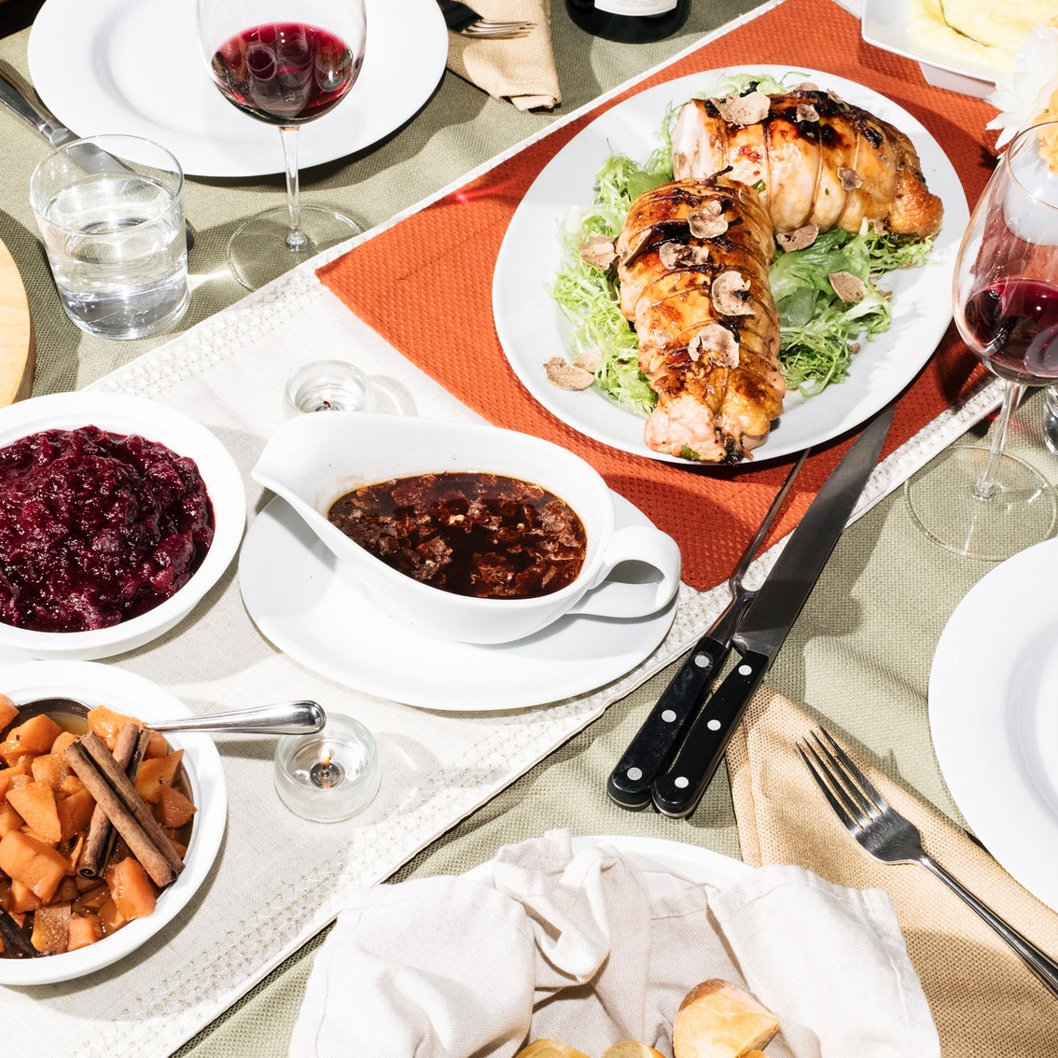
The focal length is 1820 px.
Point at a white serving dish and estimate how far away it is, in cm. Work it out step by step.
Location: (463, 448)
Edges: (266, 451), (678, 588)
Size in pixels = sqrt((678 - 266)**2 + (588 - 451)**2) = 434 px
Actual size ~ 20.8 cm
Depth = focal length * actual size / size in pixels = 1820 * 20.8 / 434 = 87.2 cm
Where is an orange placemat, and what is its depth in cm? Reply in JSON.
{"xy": [473, 222], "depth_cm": 110.2}
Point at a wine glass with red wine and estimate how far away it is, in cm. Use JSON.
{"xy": [1037, 316], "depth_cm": 89.5}
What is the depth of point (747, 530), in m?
0.96
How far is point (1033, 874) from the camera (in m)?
0.82
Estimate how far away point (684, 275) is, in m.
0.98
